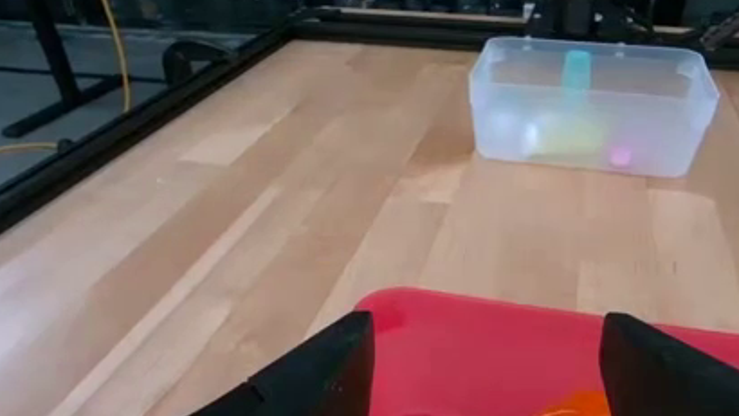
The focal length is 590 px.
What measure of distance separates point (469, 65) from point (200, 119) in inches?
11.98

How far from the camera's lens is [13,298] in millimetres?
356

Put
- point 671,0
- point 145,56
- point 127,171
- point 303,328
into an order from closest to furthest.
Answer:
1. point 303,328
2. point 127,171
3. point 671,0
4. point 145,56

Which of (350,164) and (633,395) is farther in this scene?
(350,164)

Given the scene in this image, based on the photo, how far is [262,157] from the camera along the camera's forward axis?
0.499 m

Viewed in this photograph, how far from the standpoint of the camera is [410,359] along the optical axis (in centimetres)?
25.0

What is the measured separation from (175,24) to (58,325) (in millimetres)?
3199

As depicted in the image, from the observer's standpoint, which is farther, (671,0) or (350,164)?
(671,0)

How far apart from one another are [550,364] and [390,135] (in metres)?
0.325

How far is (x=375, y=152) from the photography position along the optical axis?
495mm

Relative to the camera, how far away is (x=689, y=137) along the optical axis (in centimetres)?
41.2

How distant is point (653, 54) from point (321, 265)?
351mm

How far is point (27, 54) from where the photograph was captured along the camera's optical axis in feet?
11.370

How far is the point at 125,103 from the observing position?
2.757 metres

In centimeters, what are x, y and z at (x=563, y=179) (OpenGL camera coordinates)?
(15.0, 2.2, -43.9)

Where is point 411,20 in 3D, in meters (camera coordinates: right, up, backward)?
(0.058, 0.246, -0.784)

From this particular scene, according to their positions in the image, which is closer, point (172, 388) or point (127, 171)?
point (172, 388)

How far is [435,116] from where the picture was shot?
554mm

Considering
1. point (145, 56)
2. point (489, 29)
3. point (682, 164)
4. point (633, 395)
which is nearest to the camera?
point (633, 395)

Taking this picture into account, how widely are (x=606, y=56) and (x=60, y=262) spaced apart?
1.492 feet

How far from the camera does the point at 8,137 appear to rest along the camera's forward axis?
100.42 inches

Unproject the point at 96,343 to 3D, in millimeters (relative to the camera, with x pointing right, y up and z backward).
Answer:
(-142, -72, -319)

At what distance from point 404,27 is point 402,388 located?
598 millimetres
